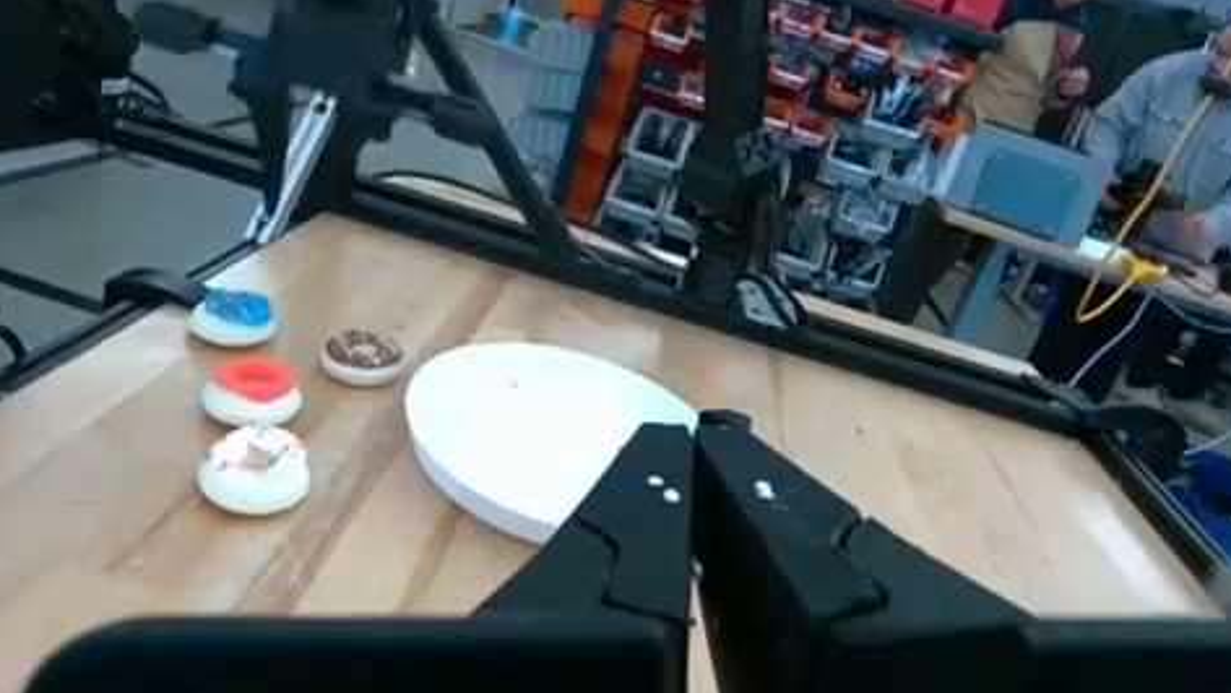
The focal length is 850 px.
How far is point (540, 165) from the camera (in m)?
2.612
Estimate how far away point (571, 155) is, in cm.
253.2
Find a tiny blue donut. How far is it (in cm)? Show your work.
Position in the image: (238, 313)
Opposite edges: (192, 314), (277, 322)
Apparent span = √((277 − 192)² + (322 − 314)²) = 85 px
Real span ≈ 4.9 cm
Distance from the camera = focal length × real span ÷ apparent span = 850 × 4.9 ÷ 85 = 49.0 cm
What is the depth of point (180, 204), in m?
2.686
